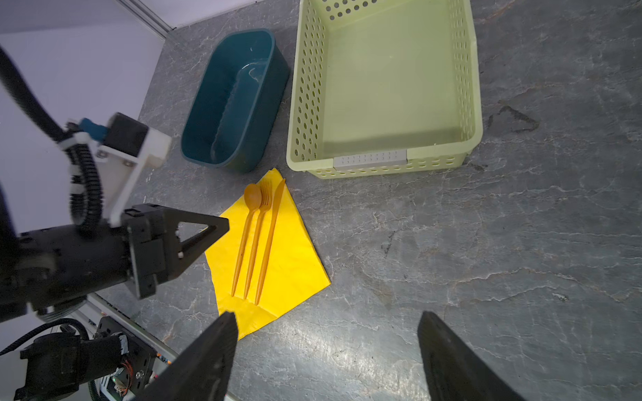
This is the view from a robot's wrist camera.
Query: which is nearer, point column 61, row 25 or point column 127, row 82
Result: point column 61, row 25
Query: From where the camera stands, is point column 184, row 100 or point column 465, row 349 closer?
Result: point column 465, row 349
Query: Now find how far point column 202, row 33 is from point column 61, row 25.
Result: 0.309 m
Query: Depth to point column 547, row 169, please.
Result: 0.241 m
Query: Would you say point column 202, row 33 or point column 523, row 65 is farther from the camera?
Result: point column 202, row 33
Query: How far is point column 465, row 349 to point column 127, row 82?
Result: 0.920 m
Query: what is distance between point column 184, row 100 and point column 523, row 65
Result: 0.668 m
